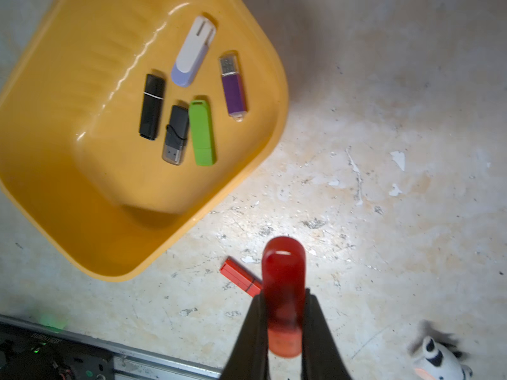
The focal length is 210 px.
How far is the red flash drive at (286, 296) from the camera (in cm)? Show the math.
True span ≈ 1.4 cm
Endpoints: (263, 296), (305, 297)
Span in the image = √((305 − 263)² + (297 − 296)²) = 42 px
Depth = focal length × true span / span in the image = 210 × 1.4 / 42 = 7.0 cm
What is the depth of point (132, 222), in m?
0.241
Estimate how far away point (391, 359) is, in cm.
25.3
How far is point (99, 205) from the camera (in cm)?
22.5
